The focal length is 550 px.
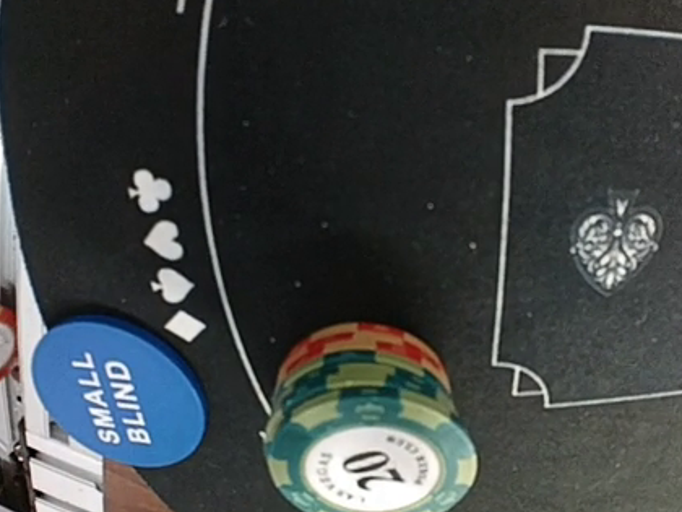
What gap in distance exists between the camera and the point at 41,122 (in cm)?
9.9

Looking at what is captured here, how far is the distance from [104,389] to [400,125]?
0.09m

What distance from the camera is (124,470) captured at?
0.494ft

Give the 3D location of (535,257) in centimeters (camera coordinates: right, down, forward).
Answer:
(3.9, 0.0, 10.4)

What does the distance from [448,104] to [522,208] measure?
0.03m

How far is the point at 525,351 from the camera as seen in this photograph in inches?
4.54

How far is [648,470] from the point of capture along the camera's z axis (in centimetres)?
13.2

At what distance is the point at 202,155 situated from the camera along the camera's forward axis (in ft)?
0.33

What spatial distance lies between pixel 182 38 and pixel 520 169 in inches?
2.59

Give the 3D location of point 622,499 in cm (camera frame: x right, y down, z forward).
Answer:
(8.5, 7.3, 13.9)

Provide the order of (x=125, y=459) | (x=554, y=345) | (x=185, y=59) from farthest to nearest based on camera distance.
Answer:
(x=125, y=459), (x=554, y=345), (x=185, y=59)

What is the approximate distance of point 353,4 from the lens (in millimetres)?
85

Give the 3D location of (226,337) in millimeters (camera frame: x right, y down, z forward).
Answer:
(-26, 18, 119)

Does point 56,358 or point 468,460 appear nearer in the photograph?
point 468,460

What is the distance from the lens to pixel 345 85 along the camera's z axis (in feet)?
0.30

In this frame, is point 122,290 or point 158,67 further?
point 122,290

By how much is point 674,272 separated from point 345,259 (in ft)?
0.23

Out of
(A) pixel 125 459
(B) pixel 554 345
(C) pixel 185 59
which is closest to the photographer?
(C) pixel 185 59

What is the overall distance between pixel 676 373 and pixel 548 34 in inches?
3.45

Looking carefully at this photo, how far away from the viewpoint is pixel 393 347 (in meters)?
0.11

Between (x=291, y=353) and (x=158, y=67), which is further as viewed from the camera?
(x=291, y=353)

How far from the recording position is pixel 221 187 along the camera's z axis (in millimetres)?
103

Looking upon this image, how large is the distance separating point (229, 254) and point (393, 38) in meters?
0.05
